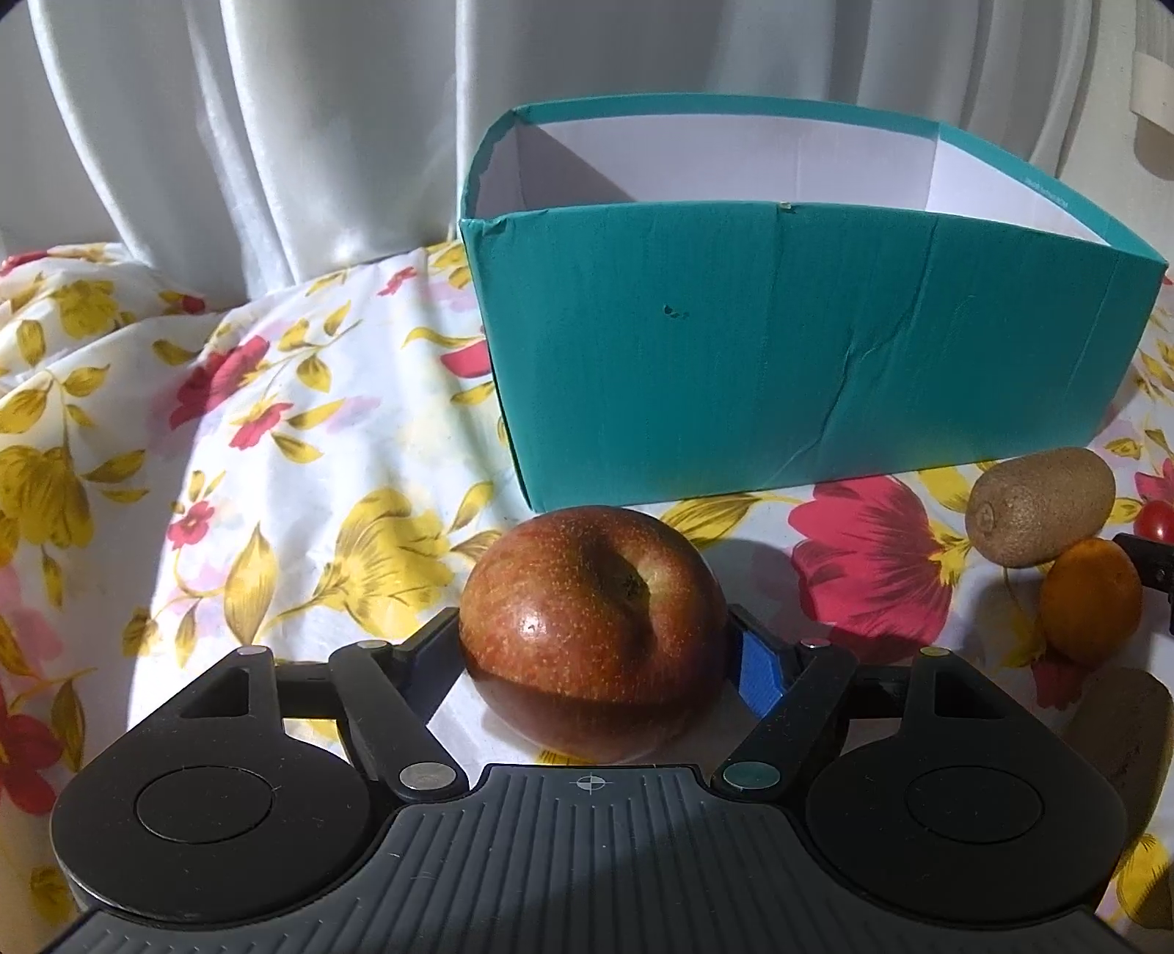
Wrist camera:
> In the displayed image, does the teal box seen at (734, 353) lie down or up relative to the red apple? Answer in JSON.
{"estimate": "up"}
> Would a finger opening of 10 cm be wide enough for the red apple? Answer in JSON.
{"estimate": true}
